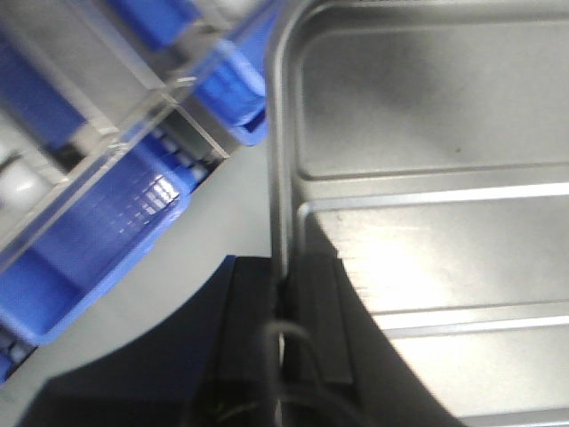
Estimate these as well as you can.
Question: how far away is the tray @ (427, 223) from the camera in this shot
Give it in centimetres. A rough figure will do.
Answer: 13 cm.

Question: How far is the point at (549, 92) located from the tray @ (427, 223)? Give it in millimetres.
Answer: 48 mm.

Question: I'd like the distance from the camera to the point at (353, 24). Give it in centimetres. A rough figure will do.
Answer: 11 cm.

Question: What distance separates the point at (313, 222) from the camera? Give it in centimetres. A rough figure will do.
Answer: 12 cm.

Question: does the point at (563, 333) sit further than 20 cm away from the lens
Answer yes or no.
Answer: No.

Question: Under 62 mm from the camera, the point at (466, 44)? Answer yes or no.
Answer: No.

